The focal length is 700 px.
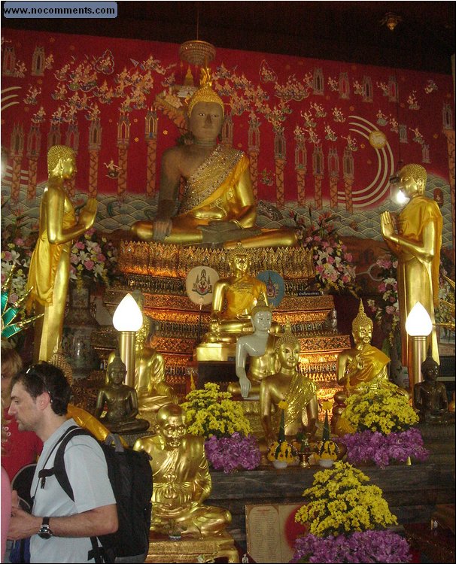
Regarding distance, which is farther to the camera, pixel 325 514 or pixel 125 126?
pixel 125 126

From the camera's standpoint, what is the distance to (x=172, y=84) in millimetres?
7480

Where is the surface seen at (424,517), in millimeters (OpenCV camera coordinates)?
(1015, 1217, 3621)

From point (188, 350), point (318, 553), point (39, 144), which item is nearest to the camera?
point (318, 553)

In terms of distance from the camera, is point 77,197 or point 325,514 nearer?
point 325,514

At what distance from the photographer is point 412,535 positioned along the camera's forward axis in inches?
124

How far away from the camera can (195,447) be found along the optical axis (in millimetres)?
3143

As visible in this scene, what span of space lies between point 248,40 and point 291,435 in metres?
5.14

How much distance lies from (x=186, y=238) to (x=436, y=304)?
2156 millimetres

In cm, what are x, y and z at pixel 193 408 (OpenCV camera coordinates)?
(-19, 69, 384)

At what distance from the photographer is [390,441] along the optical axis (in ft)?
12.4

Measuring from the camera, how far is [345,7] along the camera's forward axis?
22.6 feet

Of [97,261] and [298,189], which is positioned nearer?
[97,261]

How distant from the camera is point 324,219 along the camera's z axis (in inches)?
295

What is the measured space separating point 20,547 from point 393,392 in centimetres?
283

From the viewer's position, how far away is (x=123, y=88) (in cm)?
737

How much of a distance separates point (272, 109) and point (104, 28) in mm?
1987

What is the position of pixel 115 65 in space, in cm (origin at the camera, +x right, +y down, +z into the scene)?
(-118, -227, 738)

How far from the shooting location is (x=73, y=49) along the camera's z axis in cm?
729

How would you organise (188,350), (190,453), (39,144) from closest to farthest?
(190,453) < (188,350) < (39,144)

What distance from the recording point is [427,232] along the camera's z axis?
17.1 feet

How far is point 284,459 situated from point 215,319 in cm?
182

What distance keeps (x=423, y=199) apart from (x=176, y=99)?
321 cm
